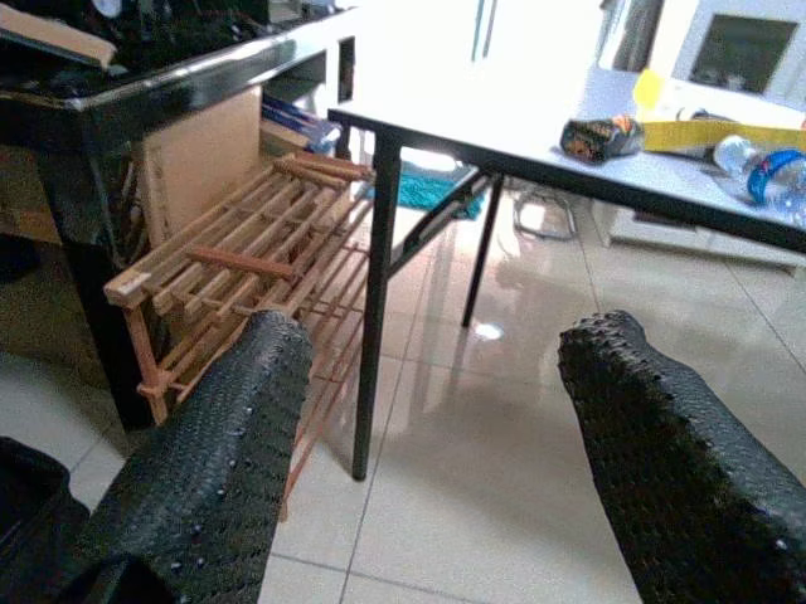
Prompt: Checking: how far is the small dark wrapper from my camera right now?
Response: about 49.2 cm

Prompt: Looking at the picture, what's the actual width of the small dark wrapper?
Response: about 4.0 cm

